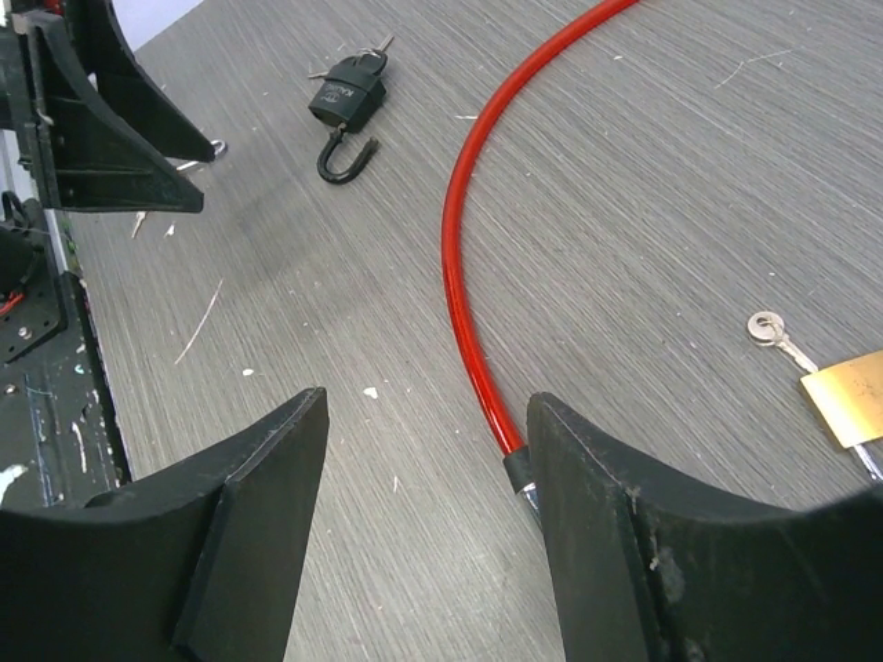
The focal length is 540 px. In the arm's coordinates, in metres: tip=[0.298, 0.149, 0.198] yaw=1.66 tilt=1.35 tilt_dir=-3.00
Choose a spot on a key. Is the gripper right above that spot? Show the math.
Key: at (765, 324)
Spot straight below the gripper: (517, 509)
Error right in the picture ≈ 0.150 m
Error up in the picture ≈ 0.093 m
Picture right, in the arm's axes = (cos(yaw), sin(yaw)) = (cos(1.66), sin(1.66)) = (-0.089, 0.996)
Picture up, in the arm's axes = (-sin(yaw), cos(yaw)) = (-0.996, -0.089)
Move = error right × picture right + error up × picture up = 0.150 × (-0.089, 0.996) + 0.093 × (-0.996, -0.089) = (-0.106, 0.141) m
Target = tip + move = (0.298, 0.149) + (-0.106, 0.141) = (0.192, 0.290) m
Length of the move = √((-0.106)² + 0.141²) = 0.176 m
Lined up (within 0.02 m)? 0.176 ≥ 0.02, so no
